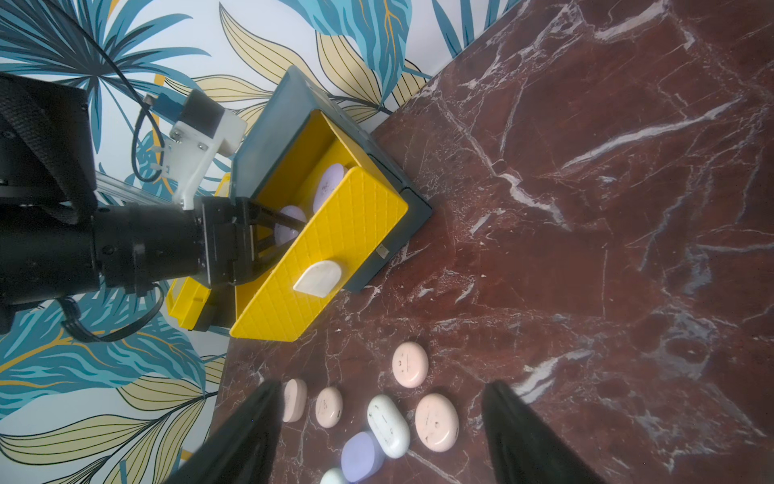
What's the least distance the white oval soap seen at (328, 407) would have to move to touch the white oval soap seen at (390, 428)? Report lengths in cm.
7.0 cm
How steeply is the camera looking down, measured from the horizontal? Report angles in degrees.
42 degrees
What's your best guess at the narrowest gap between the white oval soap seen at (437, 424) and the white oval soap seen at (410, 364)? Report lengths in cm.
2.0 cm
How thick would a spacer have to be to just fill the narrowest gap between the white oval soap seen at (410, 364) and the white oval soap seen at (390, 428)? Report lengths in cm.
2.6 cm
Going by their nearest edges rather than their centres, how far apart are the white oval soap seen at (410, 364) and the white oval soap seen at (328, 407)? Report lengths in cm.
11.1 cm
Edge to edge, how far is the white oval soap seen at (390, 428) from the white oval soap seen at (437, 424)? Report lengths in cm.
1.8 cm
